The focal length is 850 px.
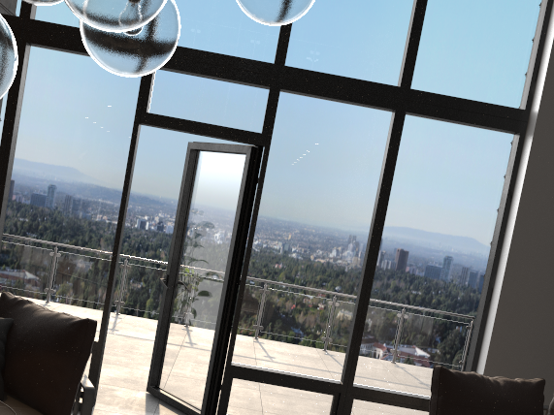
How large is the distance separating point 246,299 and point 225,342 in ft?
1.12

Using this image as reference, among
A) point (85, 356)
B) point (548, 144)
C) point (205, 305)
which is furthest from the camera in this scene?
point (205, 305)

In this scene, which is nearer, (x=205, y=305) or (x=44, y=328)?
(x=44, y=328)

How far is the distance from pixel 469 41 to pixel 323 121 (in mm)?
1119

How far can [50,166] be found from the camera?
19.1ft

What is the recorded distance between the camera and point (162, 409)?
603 centimetres

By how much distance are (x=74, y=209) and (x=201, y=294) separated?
3.60 ft

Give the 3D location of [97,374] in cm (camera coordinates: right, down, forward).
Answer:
(-124, 115, 572)

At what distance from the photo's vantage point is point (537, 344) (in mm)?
5699

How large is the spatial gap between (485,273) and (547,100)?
122 centimetres

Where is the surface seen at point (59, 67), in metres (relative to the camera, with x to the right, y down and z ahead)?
(-1.47, -0.94, 5.83)

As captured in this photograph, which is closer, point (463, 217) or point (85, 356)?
point (85, 356)

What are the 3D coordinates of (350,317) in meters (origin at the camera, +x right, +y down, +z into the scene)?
(0.52, 0.77, 5.91)

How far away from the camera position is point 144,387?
6.65m

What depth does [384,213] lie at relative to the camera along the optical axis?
582 cm

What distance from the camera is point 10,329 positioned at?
4.15 m

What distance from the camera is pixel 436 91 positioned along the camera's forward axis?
5947 mm

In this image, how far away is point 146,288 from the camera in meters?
10.4

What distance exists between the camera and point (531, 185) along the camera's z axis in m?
5.70

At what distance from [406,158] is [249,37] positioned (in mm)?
1343

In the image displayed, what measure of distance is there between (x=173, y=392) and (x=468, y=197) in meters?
2.57

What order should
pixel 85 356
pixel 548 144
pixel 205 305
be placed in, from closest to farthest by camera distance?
pixel 85 356
pixel 548 144
pixel 205 305

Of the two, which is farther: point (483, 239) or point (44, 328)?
point (483, 239)
